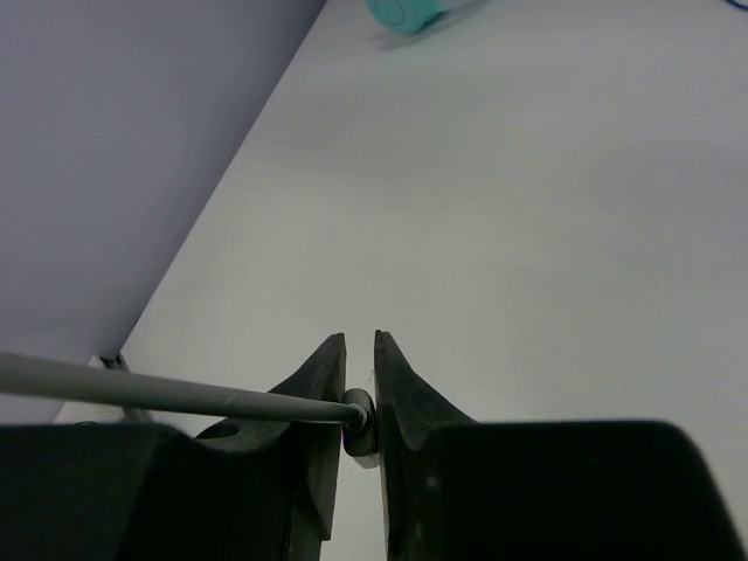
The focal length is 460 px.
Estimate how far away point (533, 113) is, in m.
0.335
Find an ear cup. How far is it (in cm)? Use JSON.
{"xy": [403, 16], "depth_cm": 45.0}
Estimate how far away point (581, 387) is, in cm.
23.9
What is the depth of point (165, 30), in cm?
61.9
